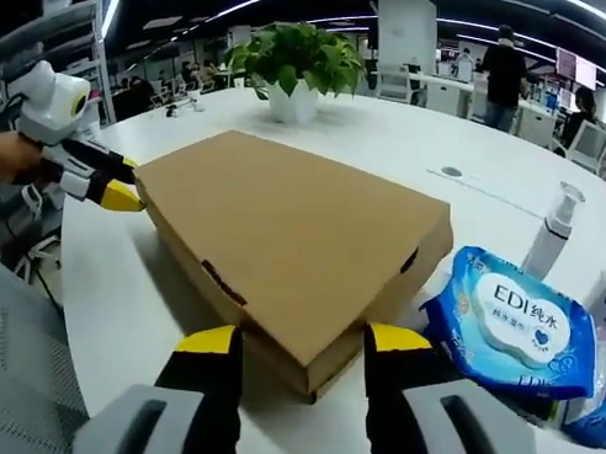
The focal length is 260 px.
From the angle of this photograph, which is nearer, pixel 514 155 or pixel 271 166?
pixel 271 166

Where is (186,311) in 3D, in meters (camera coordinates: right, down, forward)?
(-0.105, 0.078, 0.210)

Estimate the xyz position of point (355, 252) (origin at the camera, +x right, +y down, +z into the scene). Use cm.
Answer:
(2.7, 1.3, 13.0)

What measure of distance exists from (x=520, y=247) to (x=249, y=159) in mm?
343

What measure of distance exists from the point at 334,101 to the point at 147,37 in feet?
21.620

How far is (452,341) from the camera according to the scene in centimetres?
14.2

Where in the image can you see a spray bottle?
(553,231)

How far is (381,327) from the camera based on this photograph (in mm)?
103

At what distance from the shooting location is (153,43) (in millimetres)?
4419

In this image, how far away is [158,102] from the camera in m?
4.379

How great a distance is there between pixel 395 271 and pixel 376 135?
1.735ft

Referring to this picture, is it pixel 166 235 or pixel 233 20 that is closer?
pixel 166 235

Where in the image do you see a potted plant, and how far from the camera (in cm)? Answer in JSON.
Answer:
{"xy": [298, 65], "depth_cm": 54.2}

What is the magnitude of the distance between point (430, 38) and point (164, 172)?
5.804 m

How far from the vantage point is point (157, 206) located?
7.08 inches

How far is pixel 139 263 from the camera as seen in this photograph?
0.852ft

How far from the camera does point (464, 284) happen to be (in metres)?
0.176

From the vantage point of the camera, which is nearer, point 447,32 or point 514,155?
point 514,155

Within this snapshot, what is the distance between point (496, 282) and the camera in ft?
0.571
